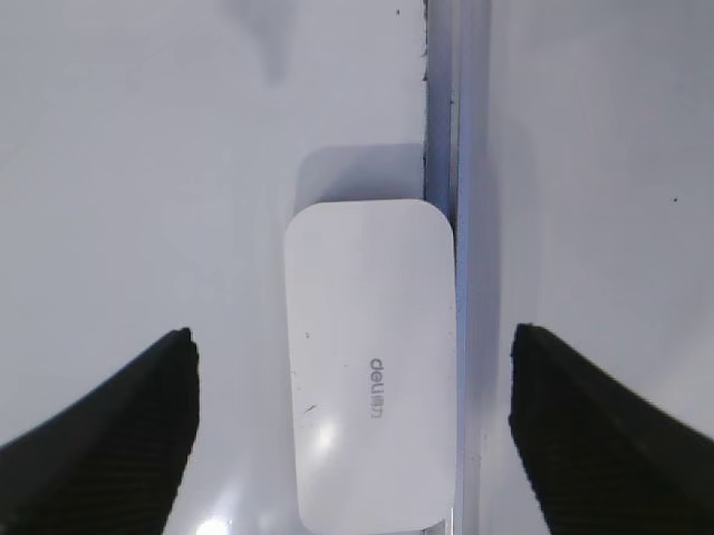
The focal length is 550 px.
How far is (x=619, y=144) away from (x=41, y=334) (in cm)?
24.5

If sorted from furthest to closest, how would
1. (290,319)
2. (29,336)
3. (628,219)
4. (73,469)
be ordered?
(628,219), (29,336), (290,319), (73,469)

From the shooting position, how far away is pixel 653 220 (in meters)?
0.240

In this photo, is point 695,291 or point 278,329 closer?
point 278,329

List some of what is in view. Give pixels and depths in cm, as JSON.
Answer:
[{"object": "eraser", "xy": [369, 395], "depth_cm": 19.7}]

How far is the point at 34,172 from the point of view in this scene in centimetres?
20.1

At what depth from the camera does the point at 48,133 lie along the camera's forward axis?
199 mm

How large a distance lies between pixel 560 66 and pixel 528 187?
0.163ft

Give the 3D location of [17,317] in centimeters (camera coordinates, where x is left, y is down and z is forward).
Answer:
(13.0, 2.7, 21.0)

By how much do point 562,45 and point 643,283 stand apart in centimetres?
11.0

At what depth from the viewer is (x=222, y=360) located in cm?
22.2

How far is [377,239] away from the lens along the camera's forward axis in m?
0.192

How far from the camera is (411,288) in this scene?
19.4 cm

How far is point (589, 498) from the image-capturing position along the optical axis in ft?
0.287

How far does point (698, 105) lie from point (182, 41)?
20.9cm

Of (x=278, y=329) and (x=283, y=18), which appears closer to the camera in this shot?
(x=283, y=18)

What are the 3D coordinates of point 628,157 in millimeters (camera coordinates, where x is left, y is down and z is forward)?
(-114, -38, 233)

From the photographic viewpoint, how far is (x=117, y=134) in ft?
0.660
